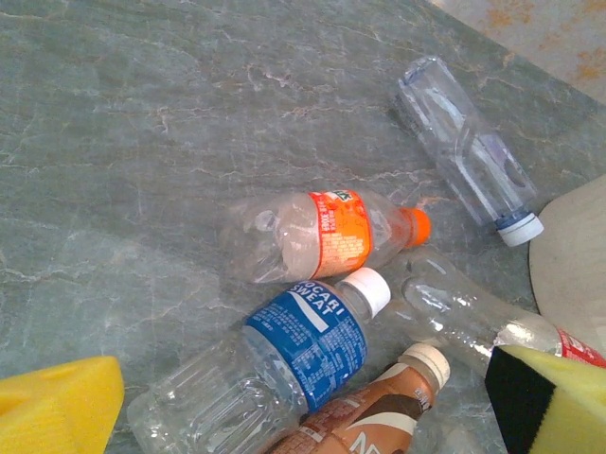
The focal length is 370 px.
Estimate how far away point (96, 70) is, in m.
0.27
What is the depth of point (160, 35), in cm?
29.8
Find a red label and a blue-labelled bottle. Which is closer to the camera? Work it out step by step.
Red label: pixel (575, 350), depth ~ 25.5 cm
Blue-labelled bottle: pixel (242, 394), depth ~ 17.7 cm
Compare the depths: 17.7 < 25.5
Closer to the camera: blue-labelled bottle
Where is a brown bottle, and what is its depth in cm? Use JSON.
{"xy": [371, 421], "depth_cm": 20.3}
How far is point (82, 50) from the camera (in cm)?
27.1
